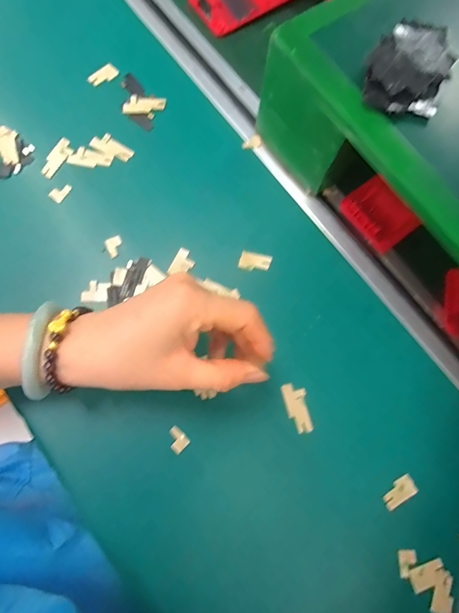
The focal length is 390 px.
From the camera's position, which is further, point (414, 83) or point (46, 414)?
point (46, 414)

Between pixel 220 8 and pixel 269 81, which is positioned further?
pixel 220 8

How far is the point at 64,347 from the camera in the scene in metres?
0.227

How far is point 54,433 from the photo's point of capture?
347 millimetres

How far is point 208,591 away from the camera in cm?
33.2

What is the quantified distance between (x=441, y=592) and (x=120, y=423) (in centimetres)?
29.3

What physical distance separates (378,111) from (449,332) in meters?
0.196

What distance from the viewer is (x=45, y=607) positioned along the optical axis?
22.9cm

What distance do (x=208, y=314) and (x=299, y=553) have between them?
24.9 cm

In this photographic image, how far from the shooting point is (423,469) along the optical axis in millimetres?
324

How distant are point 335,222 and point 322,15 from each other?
6.30 inches

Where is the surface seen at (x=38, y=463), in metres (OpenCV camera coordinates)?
(-0.197, 0.162, 0.398)

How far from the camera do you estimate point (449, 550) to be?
30.3 centimetres

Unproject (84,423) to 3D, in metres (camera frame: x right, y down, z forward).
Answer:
(-0.133, 0.108, 0.355)

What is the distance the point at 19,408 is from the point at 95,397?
0.202 feet

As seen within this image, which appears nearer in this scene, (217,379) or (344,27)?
(217,379)

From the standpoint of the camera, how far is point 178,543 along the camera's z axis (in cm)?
35.0

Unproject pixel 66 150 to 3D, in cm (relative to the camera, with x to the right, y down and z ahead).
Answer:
(-15.3, -14.7, 36.4)

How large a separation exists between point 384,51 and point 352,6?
6.4 centimetres

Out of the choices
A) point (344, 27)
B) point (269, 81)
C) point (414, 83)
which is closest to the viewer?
point (414, 83)

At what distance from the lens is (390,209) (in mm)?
360

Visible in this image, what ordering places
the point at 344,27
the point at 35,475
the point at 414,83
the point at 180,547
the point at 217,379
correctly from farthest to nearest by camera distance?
the point at 35,475 > the point at 180,547 > the point at 344,27 > the point at 414,83 > the point at 217,379

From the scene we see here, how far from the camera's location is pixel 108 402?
1.177 feet
